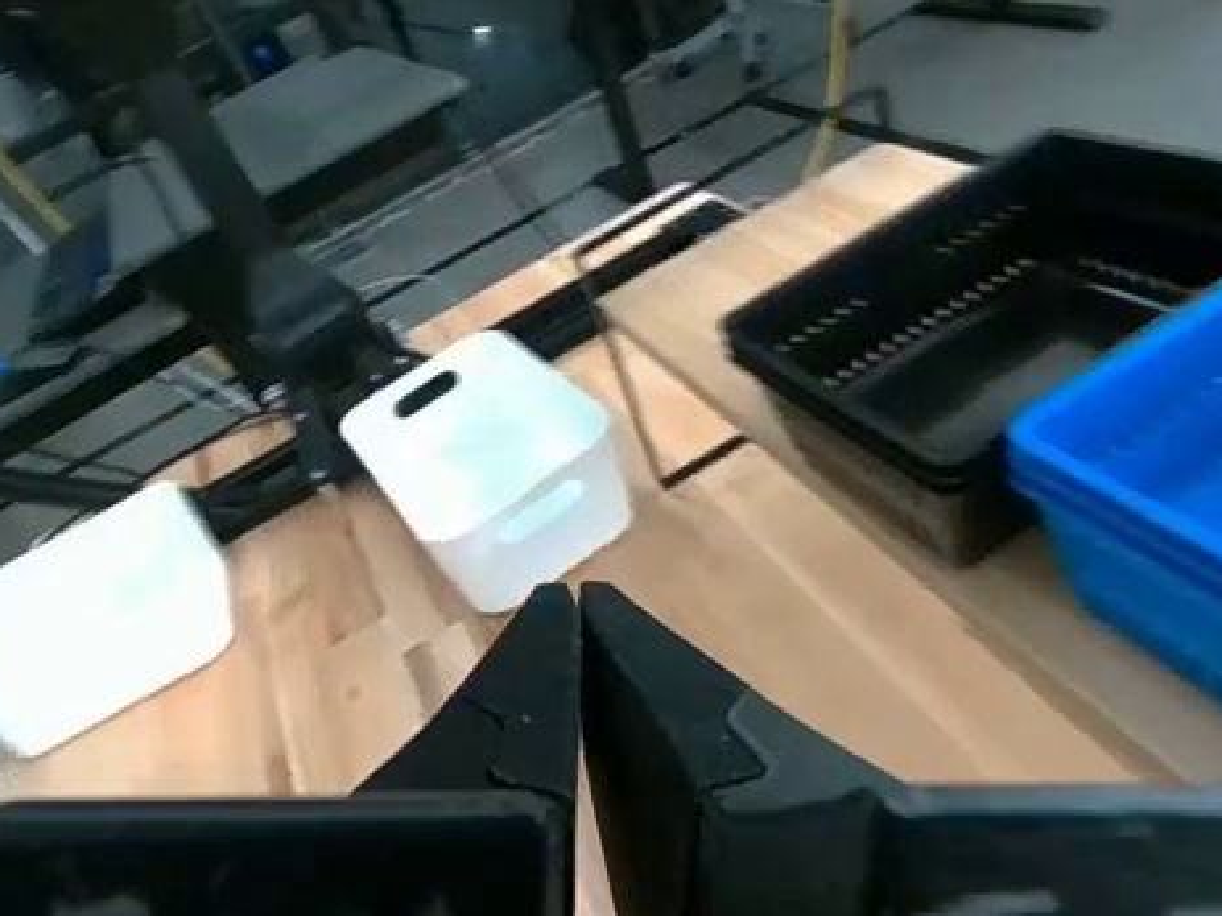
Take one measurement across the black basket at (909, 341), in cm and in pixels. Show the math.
Actual size ≈ 17.0 cm
Edge pixels: (829, 470), (1138, 148)
Size in the image = √((1138 − 829)² + (470 − 148)²) = 446 px
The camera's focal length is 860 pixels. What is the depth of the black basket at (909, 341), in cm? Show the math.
Depth = focal length × actual size ÷ size in the image = 860 × 17.0 ÷ 446 = 32.8 cm
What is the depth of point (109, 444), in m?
2.350
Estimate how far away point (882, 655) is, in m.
0.426
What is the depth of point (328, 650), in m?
0.583
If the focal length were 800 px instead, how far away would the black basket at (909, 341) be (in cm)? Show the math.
Depth = focal length × actual size ÷ size in the image = 800 × 17.0 ÷ 446 = 30.5 cm
